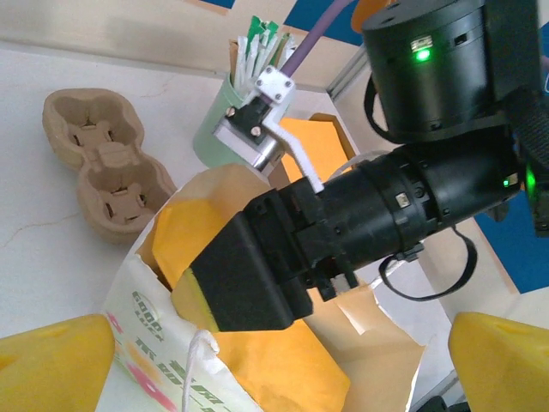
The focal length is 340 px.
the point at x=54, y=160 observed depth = 45.3 centimetres.
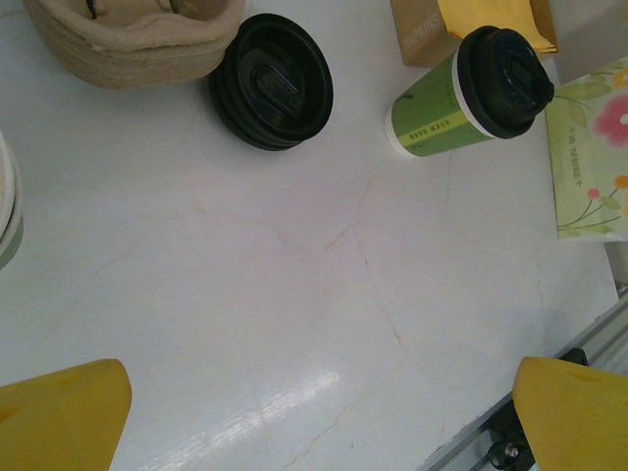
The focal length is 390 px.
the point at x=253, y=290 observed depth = 29.2 centimetres.
